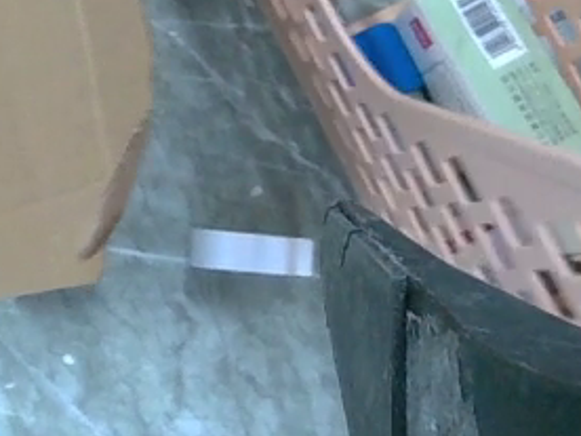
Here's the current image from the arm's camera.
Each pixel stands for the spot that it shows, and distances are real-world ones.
How far is the spot at pixel x=243, y=426 from the spot at pixel x=447, y=106?
=> 0.158 m
I want to know how far the spot at pixel x=243, y=426 is from the camera.
=> 0.363 m
Can you estimate how far the spot at pixel x=361, y=188 is from the spot at pixel x=272, y=142?
=> 0.043 m
Could you check if the spot at pixel x=447, y=106 is closer to the camera than 0.5 m? Answer yes or no.
=> yes
